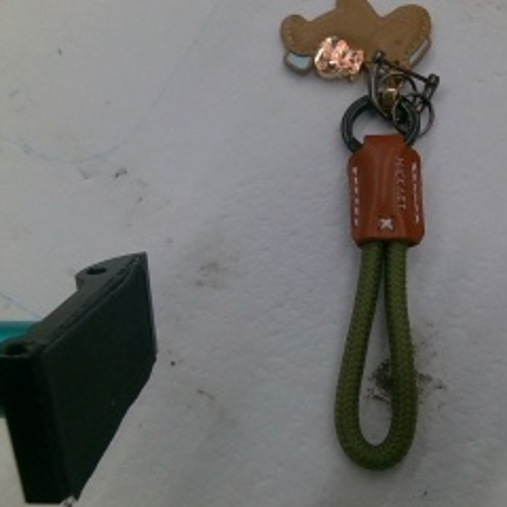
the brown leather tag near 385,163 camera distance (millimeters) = 149
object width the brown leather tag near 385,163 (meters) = 0.02
